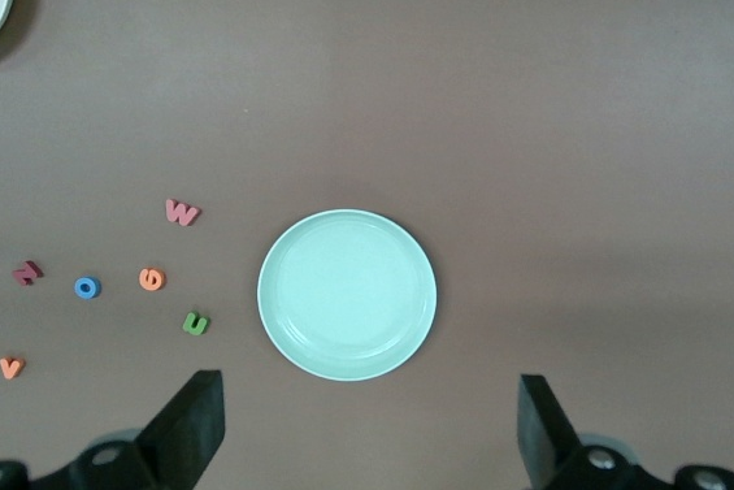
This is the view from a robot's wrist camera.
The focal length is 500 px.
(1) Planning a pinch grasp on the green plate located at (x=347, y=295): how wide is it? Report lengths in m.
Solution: 0.200 metres
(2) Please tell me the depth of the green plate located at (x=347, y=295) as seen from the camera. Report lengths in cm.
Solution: 57.8 centimetres
